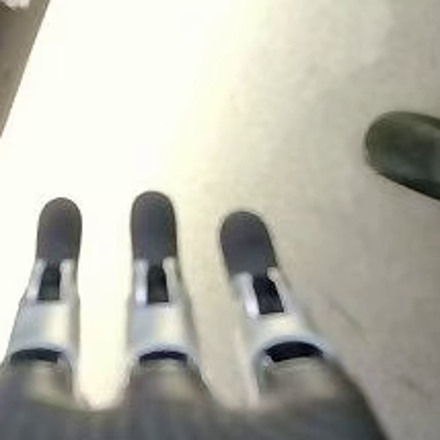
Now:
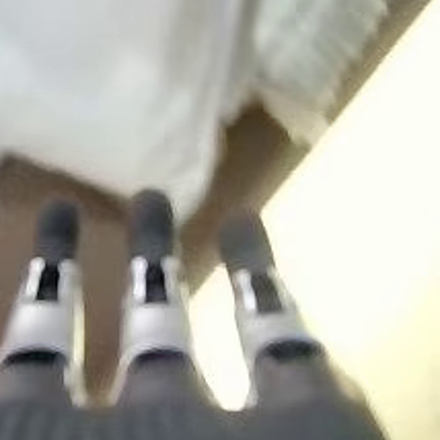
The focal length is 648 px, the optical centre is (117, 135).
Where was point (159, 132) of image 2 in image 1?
out of view
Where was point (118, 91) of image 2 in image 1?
out of view
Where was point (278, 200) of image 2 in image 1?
[28, 63]
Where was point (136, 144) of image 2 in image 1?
out of view
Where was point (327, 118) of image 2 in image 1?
out of view
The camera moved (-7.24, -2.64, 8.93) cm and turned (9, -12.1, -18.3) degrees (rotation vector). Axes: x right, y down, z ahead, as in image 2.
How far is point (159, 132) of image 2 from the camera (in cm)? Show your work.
Match in image 1: out of view, so can't triangulate
Depth ≈ 37.9 cm
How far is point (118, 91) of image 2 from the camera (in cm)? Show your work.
Match in image 1: out of view, so can't triangulate
Depth ≈ 36.0 cm
